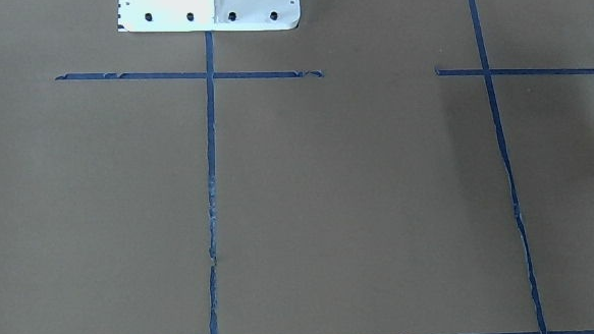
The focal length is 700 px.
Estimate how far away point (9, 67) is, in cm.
98.3
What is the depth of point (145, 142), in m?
0.953
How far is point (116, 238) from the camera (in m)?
0.886
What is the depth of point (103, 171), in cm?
92.5
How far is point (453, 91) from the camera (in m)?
1.009
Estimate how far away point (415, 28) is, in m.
1.057
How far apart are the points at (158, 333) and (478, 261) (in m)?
0.411
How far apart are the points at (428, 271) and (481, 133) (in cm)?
22.9
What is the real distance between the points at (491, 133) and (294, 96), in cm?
27.8
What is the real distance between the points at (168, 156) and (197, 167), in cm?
4.2
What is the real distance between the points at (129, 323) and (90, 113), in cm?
31.1
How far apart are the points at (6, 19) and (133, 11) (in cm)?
18.5
